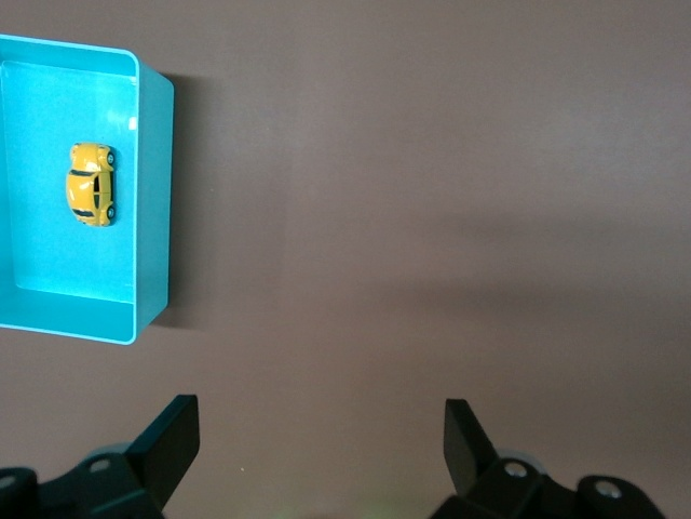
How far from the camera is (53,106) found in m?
0.529

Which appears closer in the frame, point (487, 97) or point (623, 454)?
point (487, 97)

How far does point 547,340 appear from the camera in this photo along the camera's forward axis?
22.34 inches

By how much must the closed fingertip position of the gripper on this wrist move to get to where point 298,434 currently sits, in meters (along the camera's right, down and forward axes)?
(-0.064, 0.189, 0.454)

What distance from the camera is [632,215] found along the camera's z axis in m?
0.526

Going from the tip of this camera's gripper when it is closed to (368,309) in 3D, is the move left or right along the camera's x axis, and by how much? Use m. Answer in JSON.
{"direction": "right", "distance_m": 0.037}

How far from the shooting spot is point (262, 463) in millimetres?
633

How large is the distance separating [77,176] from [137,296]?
0.558 ft

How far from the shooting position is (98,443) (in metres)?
0.640

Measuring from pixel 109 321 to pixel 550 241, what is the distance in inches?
22.64

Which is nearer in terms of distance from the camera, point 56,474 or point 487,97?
point 487,97

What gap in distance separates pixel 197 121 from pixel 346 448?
49.9 cm

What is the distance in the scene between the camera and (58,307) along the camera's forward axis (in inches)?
21.63

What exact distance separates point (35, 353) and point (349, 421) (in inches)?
18.62

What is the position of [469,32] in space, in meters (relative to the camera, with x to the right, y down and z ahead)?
(0.141, -0.272, 0.489)

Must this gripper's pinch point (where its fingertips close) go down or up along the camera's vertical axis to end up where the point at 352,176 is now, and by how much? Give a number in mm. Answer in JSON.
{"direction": "up", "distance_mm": 173}

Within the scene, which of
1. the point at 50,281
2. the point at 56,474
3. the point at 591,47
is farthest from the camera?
the point at 56,474

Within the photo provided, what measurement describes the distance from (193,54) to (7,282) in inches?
15.83

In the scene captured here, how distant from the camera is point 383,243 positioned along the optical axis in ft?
1.801

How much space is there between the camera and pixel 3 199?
55.0cm

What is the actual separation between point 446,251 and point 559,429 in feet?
1.026

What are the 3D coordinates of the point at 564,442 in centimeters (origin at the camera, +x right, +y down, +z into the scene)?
(31.2, 25.8, 60.1)

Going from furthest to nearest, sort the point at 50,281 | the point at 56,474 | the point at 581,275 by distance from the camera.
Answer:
1. the point at 56,474
2. the point at 50,281
3. the point at 581,275

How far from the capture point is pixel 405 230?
544mm

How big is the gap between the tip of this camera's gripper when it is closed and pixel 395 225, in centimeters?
40.2

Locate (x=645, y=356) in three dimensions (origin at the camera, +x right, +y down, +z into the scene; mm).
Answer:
(404, 126, 566)
